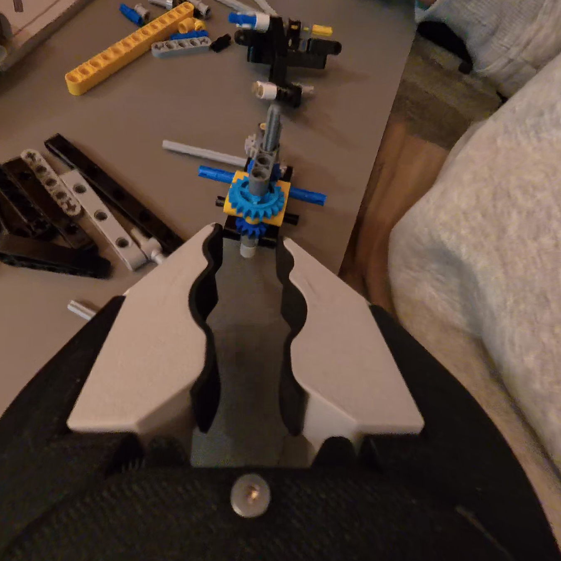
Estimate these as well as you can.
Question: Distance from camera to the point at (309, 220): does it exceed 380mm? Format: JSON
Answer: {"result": false}

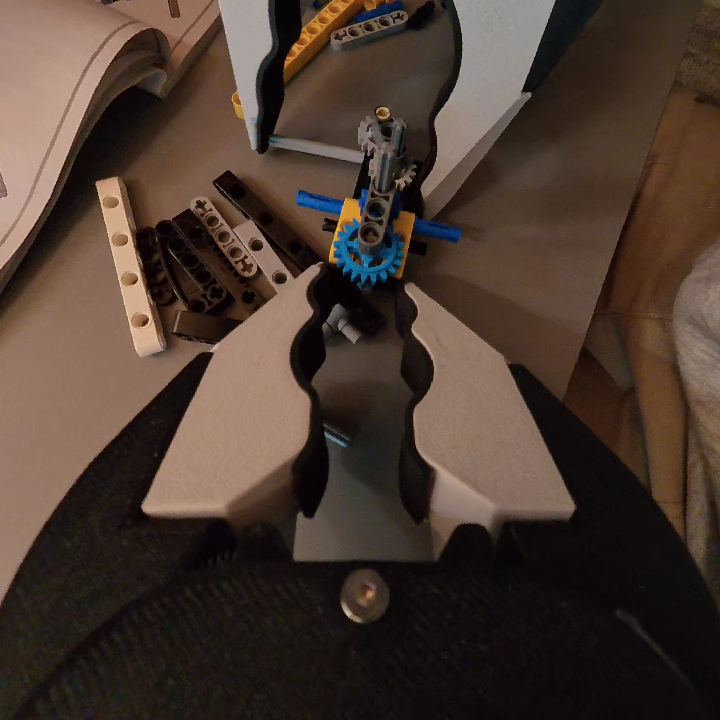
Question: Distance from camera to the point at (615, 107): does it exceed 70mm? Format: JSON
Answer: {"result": true}

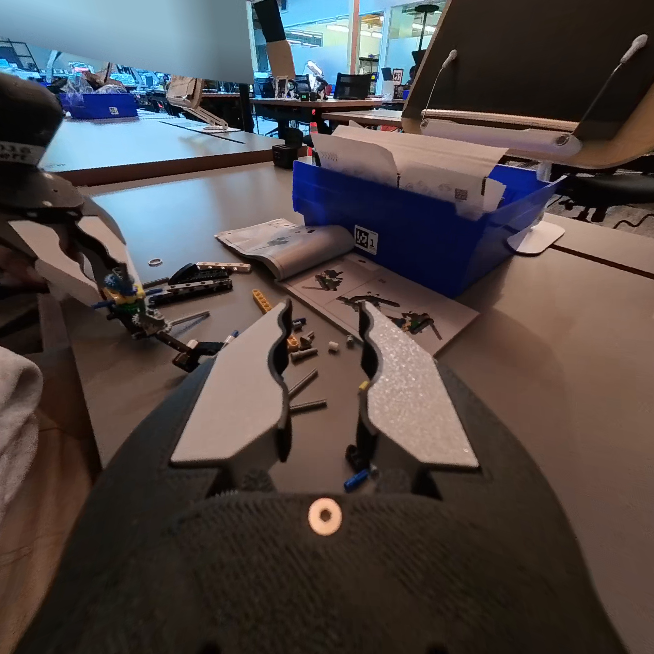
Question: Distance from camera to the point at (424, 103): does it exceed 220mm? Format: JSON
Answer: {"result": true}

